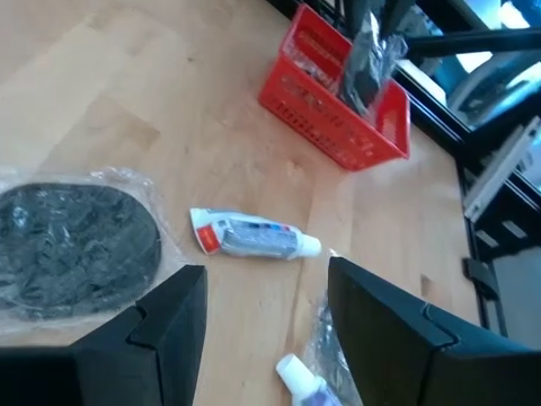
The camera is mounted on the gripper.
### If the aim is to nudge the bagged dark disc at x=62, y=247 so it ends up nearer the white toothpaste tube at x=234, y=232, should the gripper contact the bagged dark disc at x=62, y=247 on its left or right side from the camera's perspective?
Left

### Would turning the camera left swing it toward or away from the bagged dark disc at x=62, y=247?
Toward

